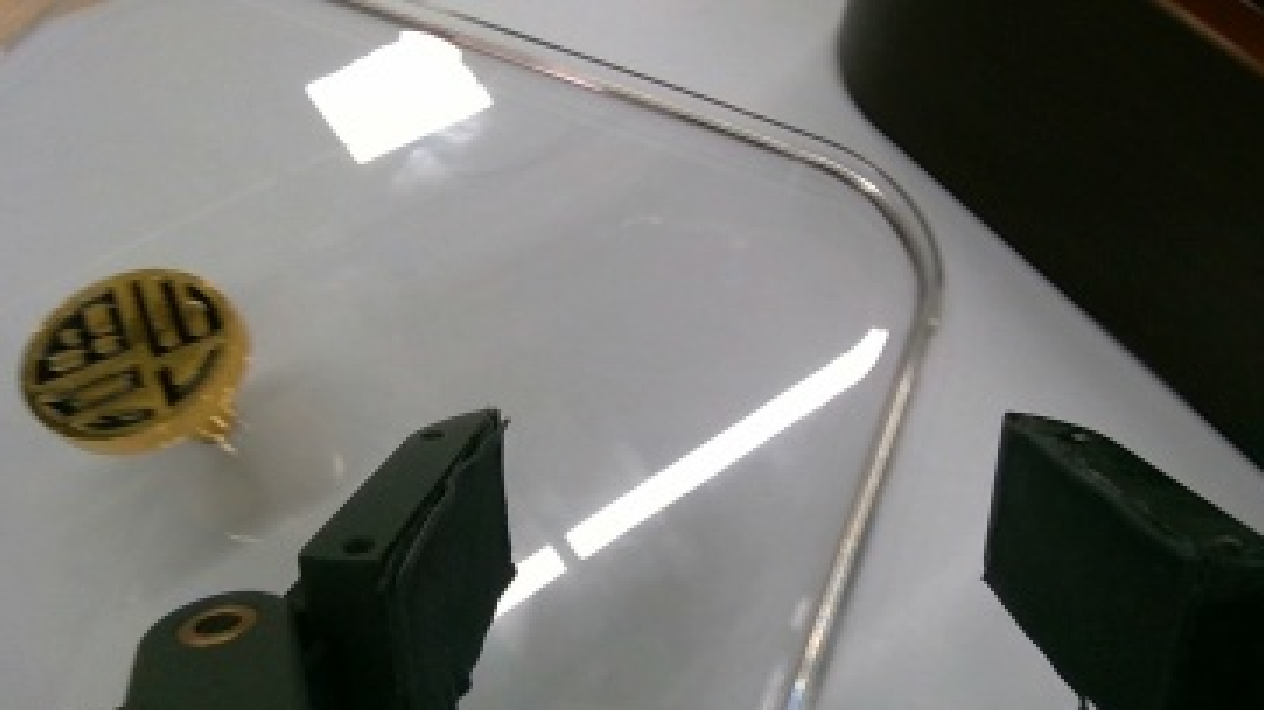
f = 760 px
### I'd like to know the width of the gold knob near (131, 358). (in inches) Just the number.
1.3

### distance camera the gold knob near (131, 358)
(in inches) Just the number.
4.8

